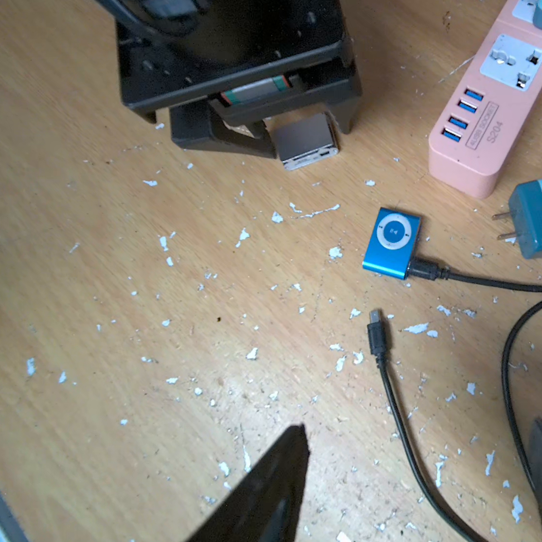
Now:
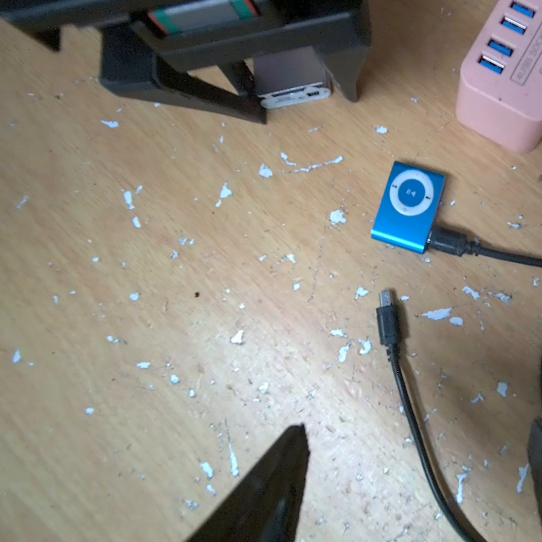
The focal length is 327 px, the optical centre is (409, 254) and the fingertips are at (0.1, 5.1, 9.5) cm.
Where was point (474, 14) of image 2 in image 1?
[441, 94]
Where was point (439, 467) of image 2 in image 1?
[420, 457]
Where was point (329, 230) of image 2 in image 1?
[328, 263]
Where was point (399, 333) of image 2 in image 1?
[385, 345]
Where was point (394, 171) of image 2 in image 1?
[380, 215]
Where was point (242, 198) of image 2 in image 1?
[258, 239]
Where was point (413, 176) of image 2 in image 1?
[395, 219]
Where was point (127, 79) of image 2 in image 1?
[192, 136]
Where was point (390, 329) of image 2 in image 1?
[378, 341]
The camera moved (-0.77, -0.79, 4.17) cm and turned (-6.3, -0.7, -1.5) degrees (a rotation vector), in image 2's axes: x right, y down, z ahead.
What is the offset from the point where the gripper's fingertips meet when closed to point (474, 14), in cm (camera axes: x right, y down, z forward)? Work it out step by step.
Same point in image 1: (441, 94)
Lens distortion: small
Without the rotation = (441, 94) rotated by (6.3, 0.7, 1.5) degrees = (452, 47)
Shift in y = 47 - 14 = 33 px
Pixels from centre = 47 - 254 = -207 px
Depth = (focal length · move down - pixels from centre · move ahead) / shift = (327 · (-0.79) - (-207) · 4.17) / 33 = (-258.33 - (-863.19)) / 33 = 604.86 / 33 = 18.3 cm
Right of the camera ≈ 3.6 cm
Down from the camera ≈ -12.5 cm
Offset = (right, down, depth) - fingertips = (3.6, -12.5, 18.3) - (0.1, 5.1, 9.5) = (3.5, -17.6, 8.8) cm
Between the fingers? no
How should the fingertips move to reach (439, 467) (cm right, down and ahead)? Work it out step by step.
Same point in image 1: (420, 457)
Lens distortion: small
Without the rotation = (420, 457) rotated by (6.3, 0.7, 1.5) degrees = (419, 411)
Shift in y = 411 - 467 = -56 px
Pixels from centre = 411 - 254 = 157 px
Depth = (focal length · move down - pixels from centre · move ahead) / shift = (327 · (-0.79) - 157 · 4.17) / (-56) = (-258.33 - 654.69) / (-56) = -913.02 / (-56) = 16.3 cm
Right of the camera ≈ 1.5 cm
Down from the camera ≈ 9.9 cm
Offset = (right, down, depth) - fingertips = (1.5, 9.9, 16.3) - (0.1, 5.1, 9.5) = (1.4, 4.8, 6.8) cm
Between the fingers? no
